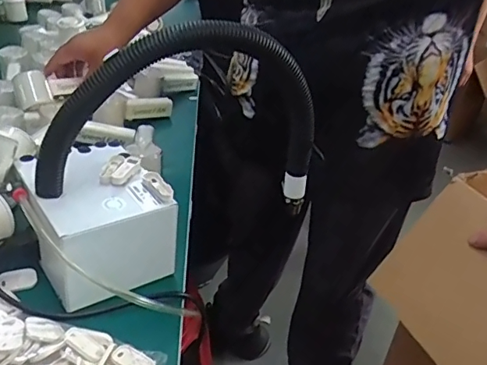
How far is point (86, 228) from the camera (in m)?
0.523
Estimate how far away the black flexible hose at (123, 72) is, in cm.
54.9
